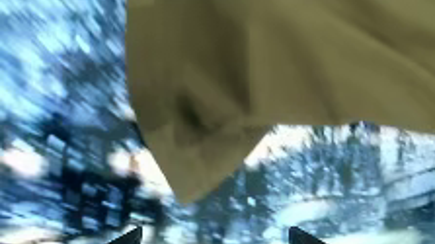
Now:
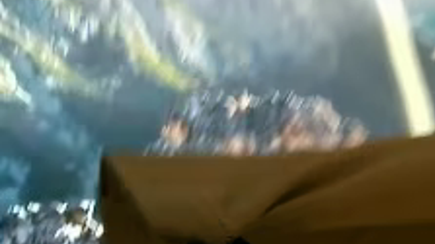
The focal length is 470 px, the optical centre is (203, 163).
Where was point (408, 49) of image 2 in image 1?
out of view
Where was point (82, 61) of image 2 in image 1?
out of view
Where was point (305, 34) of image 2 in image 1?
out of view
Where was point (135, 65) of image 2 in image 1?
out of view
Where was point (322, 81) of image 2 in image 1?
out of view
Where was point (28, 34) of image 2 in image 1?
out of view
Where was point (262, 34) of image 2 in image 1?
out of view
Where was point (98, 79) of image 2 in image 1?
out of view
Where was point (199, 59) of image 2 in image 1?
out of view
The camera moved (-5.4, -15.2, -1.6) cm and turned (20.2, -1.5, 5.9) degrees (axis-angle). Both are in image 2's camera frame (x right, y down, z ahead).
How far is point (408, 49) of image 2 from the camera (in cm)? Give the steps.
Match in image 1: out of view, so can't triangulate
Depth by eye: about 40.6 cm
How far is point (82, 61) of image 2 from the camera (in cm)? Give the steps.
Match in image 1: out of view, so can't triangulate
Depth by eye: about 32.6 cm
